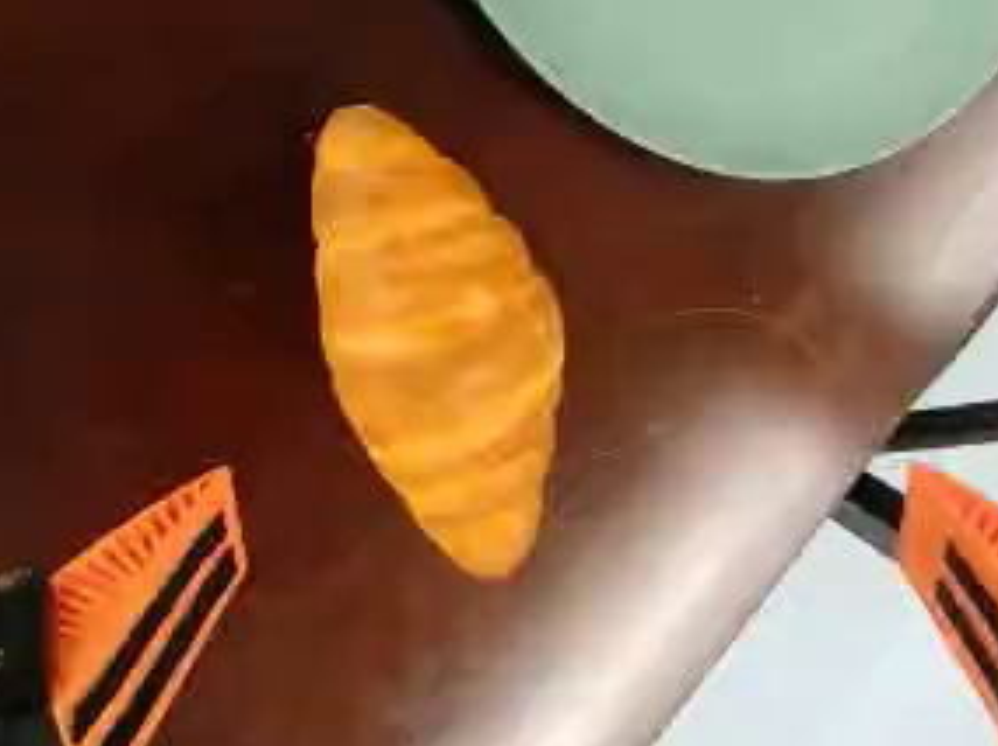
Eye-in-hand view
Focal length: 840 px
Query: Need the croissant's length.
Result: About 122 mm.
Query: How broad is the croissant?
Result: About 65 mm.
